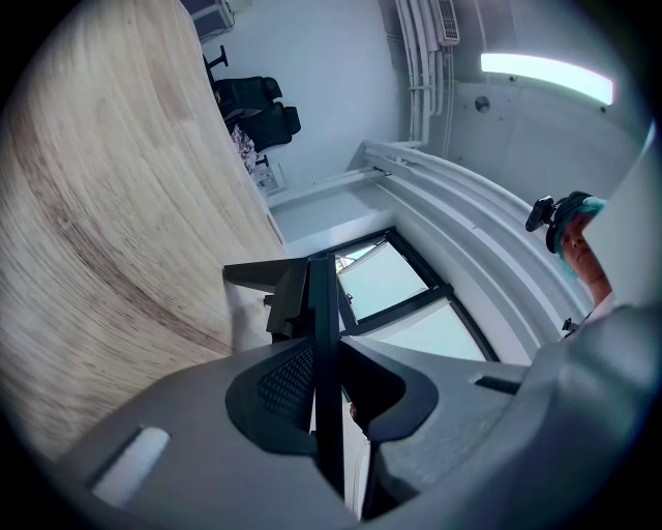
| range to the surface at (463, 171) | 854 millimeters. |
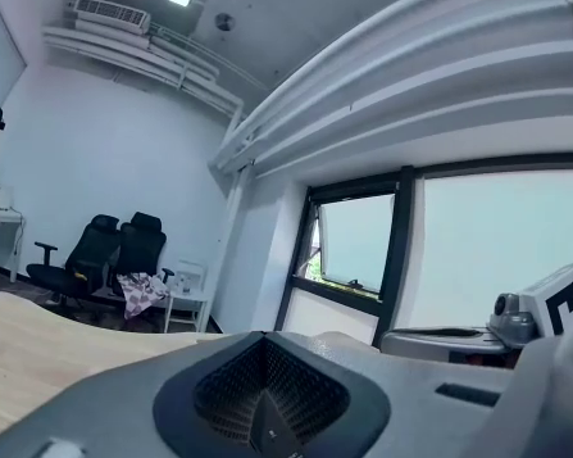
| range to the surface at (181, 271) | 2103 millimeters. |
